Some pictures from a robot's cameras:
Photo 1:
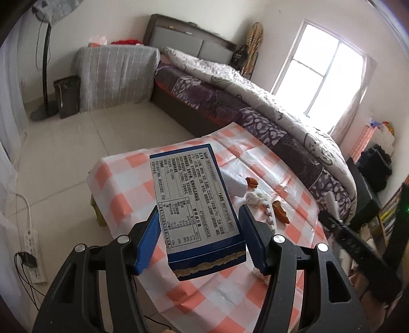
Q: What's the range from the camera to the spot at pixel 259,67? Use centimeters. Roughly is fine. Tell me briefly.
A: I'd say 233 centimetres.
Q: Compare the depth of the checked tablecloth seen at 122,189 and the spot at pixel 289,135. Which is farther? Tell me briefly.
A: The spot at pixel 289,135 lies farther out.
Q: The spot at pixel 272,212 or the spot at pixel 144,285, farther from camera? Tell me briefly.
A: The spot at pixel 272,212, I'd say.
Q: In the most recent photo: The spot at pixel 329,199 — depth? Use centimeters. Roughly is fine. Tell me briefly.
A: It's roughly 17 centimetres from the lens.
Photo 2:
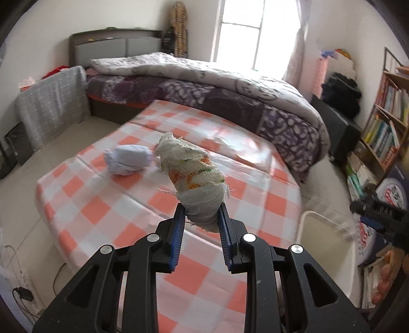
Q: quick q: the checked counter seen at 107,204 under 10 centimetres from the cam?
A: no
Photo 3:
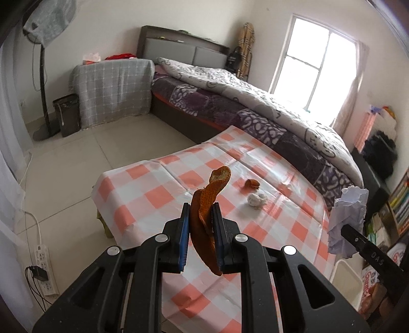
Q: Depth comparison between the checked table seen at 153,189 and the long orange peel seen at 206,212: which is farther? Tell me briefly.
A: The more distant is the checked table.
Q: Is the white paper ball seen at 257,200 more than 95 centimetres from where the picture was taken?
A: no
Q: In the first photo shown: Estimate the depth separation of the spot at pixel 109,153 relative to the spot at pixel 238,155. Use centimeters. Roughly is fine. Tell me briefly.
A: 16 centimetres more distance.
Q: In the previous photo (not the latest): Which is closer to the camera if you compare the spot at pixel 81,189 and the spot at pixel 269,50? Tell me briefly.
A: The spot at pixel 81,189 is nearer the lens.
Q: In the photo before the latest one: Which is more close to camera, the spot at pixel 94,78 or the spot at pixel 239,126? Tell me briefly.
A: The spot at pixel 239,126 is closer.
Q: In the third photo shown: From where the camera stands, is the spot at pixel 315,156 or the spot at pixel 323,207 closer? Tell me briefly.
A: It looks like the spot at pixel 323,207 is nearer.
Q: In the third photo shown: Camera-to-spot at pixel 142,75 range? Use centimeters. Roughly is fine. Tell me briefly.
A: The depth is 109 centimetres.
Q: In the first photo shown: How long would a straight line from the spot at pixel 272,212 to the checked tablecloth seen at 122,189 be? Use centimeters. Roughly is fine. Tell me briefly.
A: They're about 41 centimetres apart.
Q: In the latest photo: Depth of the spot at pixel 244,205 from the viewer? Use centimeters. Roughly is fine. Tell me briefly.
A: Around 42 centimetres.
